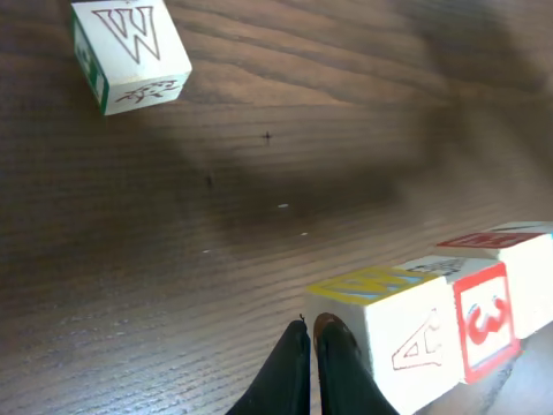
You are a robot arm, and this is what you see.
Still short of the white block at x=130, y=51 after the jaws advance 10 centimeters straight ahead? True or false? False.
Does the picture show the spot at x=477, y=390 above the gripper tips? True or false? False.
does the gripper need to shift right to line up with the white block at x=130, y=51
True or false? False.
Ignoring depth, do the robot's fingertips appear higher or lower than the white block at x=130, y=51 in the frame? Lower.
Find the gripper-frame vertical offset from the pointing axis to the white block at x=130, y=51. Up 6.4 centimeters.
